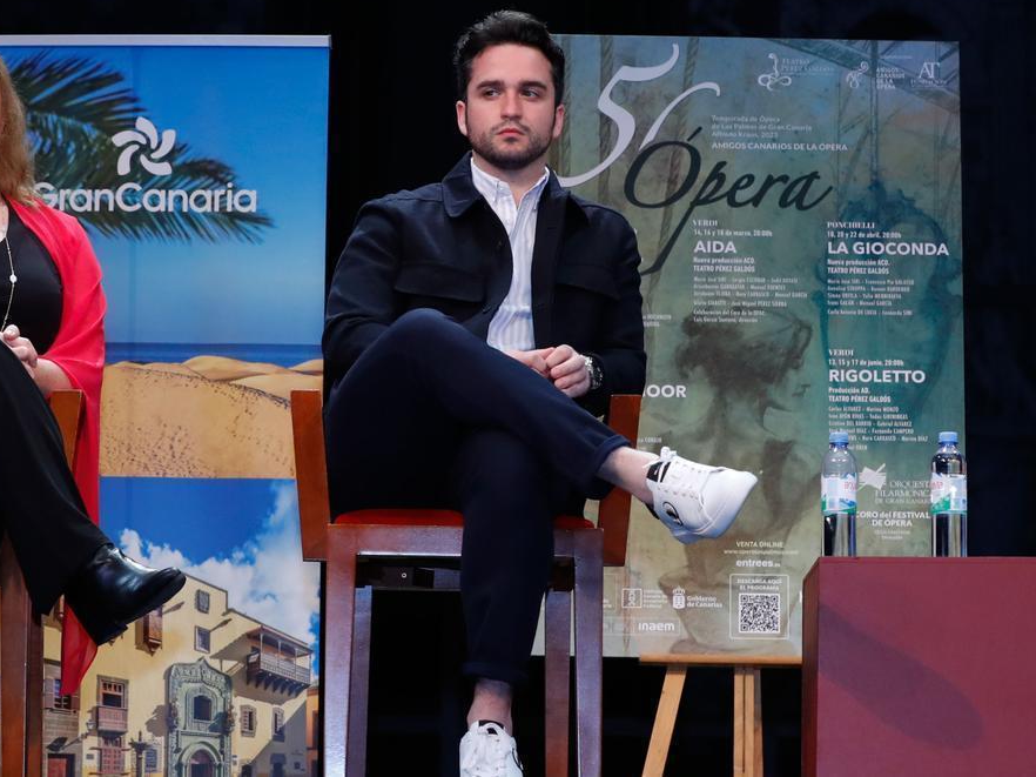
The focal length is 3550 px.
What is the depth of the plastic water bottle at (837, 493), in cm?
632.8
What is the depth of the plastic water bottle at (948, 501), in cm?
587.1
